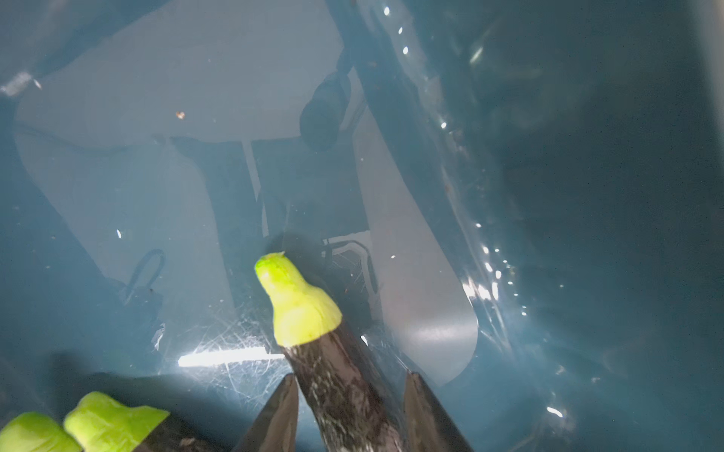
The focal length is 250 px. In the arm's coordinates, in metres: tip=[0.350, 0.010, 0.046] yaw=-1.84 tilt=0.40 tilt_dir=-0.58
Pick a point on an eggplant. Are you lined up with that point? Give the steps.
Eggplant: pixel (341, 384)
Where the gripper would land: (352, 384)
Offset right in the picture ≈ -0.004 m
Offset up in the picture ≈ 0.003 m
Picture right, in the arm's axes = (cos(yaw), sin(yaw)) = (cos(-1.84), sin(-1.84)) = (-0.266, -0.964)
Picture up, in the arm's axes = (-sin(yaw), cos(yaw)) = (0.964, -0.266)
Move = offset right · picture right + offset up · picture up = -0.004 · (-0.266, -0.964) + 0.003 · (0.964, -0.266) = (0.004, 0.003) m
Target = tip + move = (0.350, 0.010) + (0.004, 0.003) = (0.354, 0.013) m
Distance to move = √(0.004² + 0.003²) = 0.005 m
Lined up (within 0.02 m)? 0.005 < 0.02, so yes
